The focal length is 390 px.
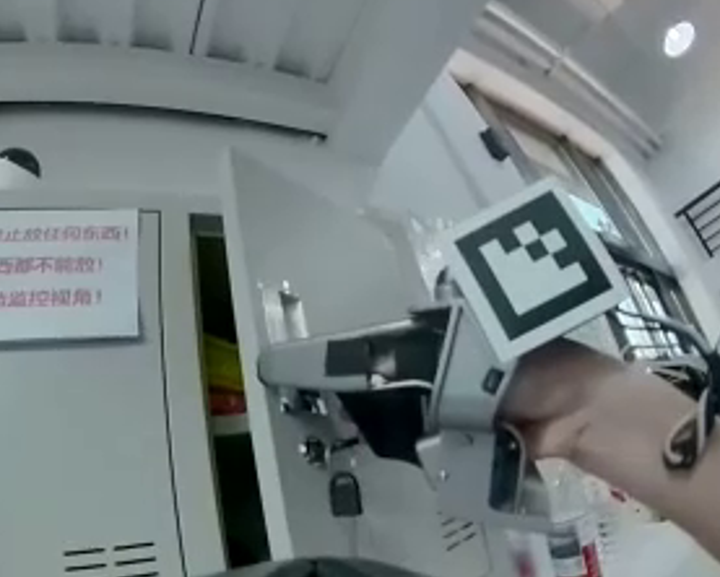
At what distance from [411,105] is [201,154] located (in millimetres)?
718

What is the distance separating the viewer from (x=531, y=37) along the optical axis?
11.508ft

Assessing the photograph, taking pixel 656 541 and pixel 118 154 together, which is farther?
pixel 118 154

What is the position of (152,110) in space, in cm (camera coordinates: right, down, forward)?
(-64.4, -60.0, 115.0)

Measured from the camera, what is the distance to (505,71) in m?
3.758

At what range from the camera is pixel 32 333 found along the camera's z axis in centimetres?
25.3

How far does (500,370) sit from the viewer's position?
0.526 feet

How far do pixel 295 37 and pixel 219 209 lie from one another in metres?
1.174

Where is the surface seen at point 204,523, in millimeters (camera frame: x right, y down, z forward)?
(-114, 172, 241)

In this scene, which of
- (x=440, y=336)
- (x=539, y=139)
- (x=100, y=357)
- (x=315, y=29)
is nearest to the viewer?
(x=440, y=336)

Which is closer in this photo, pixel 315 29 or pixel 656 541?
pixel 656 541

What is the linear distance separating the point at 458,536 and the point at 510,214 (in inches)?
11.93

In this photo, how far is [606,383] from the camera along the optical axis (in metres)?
0.177

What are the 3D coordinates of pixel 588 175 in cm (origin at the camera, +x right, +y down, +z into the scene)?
(267.3, -139.5, 443.6)

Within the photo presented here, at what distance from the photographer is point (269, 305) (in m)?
0.272

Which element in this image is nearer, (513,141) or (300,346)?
(300,346)

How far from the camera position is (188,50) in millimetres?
1194

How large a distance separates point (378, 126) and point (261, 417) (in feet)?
4.426

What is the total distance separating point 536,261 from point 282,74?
1469mm

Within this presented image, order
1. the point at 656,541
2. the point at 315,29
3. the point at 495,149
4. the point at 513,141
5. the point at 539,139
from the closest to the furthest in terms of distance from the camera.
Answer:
the point at 656,541
the point at 315,29
the point at 495,149
the point at 513,141
the point at 539,139

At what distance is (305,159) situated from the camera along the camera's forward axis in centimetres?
133.9

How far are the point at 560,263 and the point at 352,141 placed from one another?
53.75 inches

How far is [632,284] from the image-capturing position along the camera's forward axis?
3192mm
